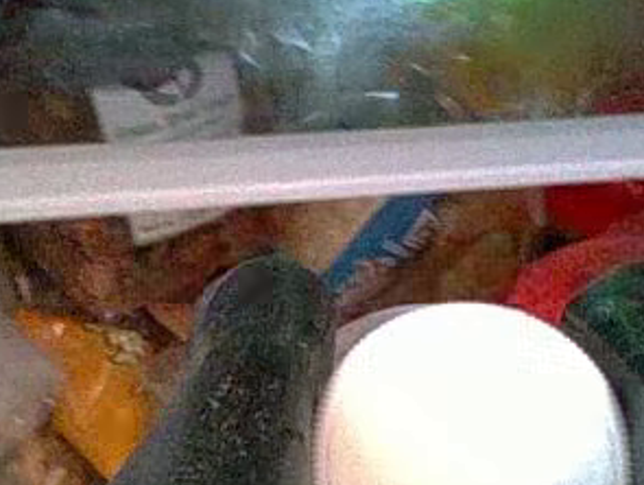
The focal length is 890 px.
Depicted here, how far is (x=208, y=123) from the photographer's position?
0.39m

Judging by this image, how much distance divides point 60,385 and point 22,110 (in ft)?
0.40

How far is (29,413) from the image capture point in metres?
0.40

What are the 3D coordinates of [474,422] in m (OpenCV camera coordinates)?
(0.013, 0.016, 0.076)

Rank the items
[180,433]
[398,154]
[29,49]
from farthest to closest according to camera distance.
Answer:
[29,49] > [398,154] > [180,433]

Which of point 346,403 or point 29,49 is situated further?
point 29,49

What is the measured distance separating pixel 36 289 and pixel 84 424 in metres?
0.07

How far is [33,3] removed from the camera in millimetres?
428

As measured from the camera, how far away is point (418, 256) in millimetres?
446

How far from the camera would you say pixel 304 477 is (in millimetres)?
70

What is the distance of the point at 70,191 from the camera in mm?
290

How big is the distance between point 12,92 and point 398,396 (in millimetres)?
336

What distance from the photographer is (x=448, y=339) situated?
8.1 centimetres

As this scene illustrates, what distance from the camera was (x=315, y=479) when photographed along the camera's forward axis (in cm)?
7.6

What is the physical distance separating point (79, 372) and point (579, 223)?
9.86 inches

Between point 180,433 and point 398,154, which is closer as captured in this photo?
point 180,433

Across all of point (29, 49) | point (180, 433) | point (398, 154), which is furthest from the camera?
point (29, 49)

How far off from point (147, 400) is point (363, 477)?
14.21 inches

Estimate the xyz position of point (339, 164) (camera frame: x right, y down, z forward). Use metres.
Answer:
(0.006, -0.027, 0.307)

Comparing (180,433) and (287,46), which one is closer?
(180,433)

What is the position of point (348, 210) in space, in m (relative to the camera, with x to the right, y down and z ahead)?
(0.013, -0.015, 0.433)

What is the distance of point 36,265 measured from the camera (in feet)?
1.33
